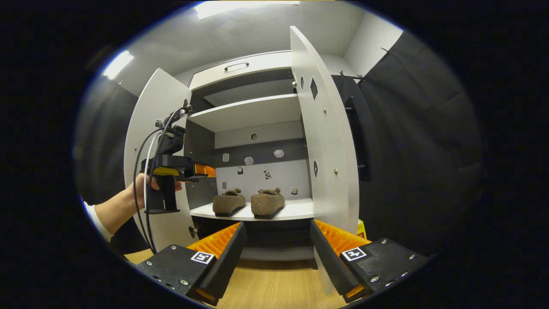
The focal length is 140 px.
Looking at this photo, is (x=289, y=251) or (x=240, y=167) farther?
(x=240, y=167)

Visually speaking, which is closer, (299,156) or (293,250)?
(293,250)

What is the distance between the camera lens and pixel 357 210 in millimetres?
138

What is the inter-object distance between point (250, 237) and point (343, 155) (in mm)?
662

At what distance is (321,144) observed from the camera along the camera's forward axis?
24.5cm

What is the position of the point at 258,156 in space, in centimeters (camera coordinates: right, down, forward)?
(-9.0, -0.9, 74.7)

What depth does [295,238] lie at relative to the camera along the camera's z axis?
54.2cm

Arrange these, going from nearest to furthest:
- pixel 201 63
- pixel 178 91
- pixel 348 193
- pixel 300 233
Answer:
pixel 348 193 < pixel 178 91 < pixel 300 233 < pixel 201 63

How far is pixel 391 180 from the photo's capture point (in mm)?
713

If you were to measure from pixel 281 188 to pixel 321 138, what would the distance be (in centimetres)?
52.2

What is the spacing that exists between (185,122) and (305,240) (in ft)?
2.623

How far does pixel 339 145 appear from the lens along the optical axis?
6.35 inches

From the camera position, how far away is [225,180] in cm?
75.1

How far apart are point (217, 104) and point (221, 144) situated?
0.942ft

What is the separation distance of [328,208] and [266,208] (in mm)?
222

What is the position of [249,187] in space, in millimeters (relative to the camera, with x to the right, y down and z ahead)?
(-142, 184, 730)

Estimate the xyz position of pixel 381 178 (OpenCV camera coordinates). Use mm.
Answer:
(798, 174, 799)

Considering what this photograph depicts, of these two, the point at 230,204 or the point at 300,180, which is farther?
the point at 300,180

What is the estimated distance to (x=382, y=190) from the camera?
2.554 ft

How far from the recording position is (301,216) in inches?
15.43

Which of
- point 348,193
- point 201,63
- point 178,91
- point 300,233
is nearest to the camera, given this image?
point 348,193

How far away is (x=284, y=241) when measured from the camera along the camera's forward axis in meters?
0.521

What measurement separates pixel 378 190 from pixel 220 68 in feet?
4.428
